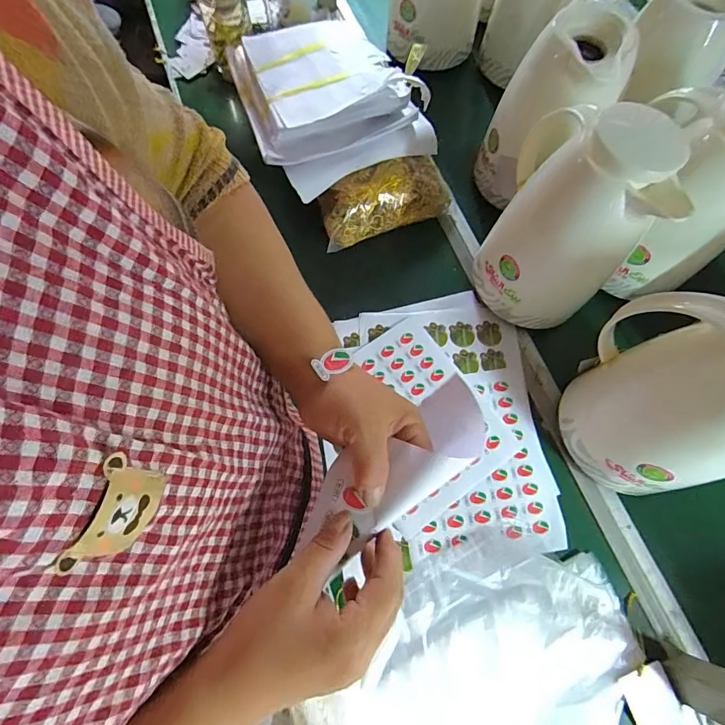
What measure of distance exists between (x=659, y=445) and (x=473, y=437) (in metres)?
0.236

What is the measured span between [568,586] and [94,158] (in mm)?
571

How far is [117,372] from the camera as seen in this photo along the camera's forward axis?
0.185 metres

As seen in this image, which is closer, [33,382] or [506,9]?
[33,382]

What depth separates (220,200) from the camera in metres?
0.311

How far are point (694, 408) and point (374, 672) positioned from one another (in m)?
0.418

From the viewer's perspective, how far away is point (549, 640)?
46.9cm

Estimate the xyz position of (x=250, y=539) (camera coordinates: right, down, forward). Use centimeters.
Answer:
(-7.8, 12.4, 29.7)

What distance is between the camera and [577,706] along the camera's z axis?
1.446ft

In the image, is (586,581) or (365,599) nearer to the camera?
(365,599)

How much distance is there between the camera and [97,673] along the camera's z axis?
18.3 cm

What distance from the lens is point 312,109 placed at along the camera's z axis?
57.3 cm

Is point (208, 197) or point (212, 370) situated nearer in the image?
point (212, 370)

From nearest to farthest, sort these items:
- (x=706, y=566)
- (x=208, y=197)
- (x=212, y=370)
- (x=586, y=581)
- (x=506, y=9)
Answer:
(x=212, y=370), (x=208, y=197), (x=586, y=581), (x=706, y=566), (x=506, y=9)

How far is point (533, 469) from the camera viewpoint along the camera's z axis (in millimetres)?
530

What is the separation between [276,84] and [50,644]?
2.206 feet

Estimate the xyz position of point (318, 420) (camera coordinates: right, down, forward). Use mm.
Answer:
(-29, 38, 283)

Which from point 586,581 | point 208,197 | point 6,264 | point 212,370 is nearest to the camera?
point 6,264

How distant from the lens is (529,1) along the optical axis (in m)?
0.676

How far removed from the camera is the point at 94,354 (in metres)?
0.177

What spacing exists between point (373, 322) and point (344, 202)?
0.171 m

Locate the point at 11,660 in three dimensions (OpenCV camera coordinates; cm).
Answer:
(-12.6, 10.7, 15.2)

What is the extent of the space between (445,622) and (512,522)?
0.136 m
